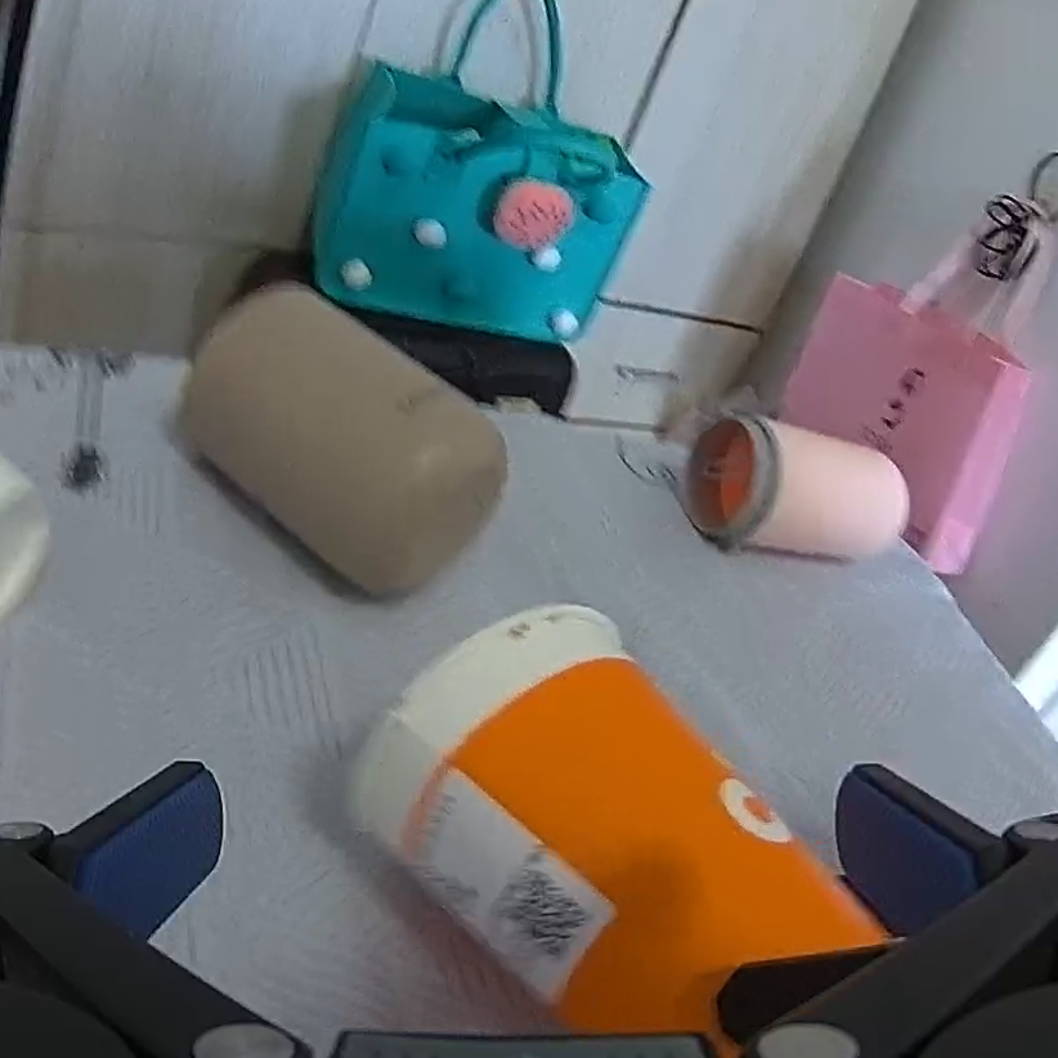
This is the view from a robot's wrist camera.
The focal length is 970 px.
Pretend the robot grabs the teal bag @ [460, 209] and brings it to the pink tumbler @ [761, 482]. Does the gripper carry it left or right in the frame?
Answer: right
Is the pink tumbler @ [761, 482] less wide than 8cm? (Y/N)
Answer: Y
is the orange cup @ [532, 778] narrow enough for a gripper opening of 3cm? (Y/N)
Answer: N
